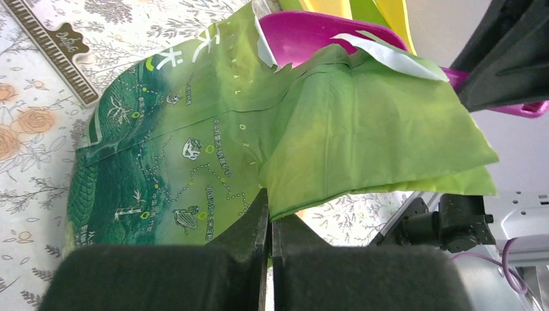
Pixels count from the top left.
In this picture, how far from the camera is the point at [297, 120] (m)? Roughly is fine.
0.12m
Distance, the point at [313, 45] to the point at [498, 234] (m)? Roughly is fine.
0.40m
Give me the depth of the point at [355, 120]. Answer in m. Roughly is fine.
0.12m
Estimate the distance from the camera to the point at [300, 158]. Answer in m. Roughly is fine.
0.11m
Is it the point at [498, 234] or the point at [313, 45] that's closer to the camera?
the point at [313, 45]
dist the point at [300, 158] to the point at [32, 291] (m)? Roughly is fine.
0.27m
